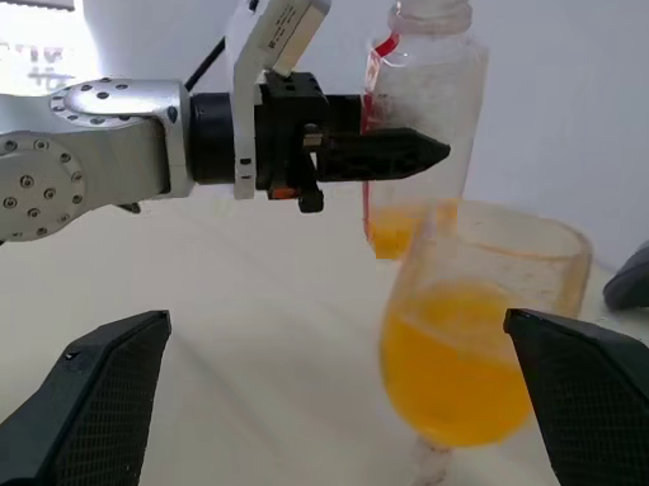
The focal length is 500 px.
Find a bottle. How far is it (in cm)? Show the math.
Pixel: (426, 76)
Opposite edges: (366, 115), (478, 118)
Span in pixels = √((478 - 366)² + (118 - 115)²) = 112 px
Real span ≈ 5.9 cm
Distance from the camera = focal length · real span / span in pixels = 500 · 5.9 / 112 = 26.3 cm
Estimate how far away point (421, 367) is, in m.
0.177
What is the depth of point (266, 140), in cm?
24.3
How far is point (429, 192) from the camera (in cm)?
28.4
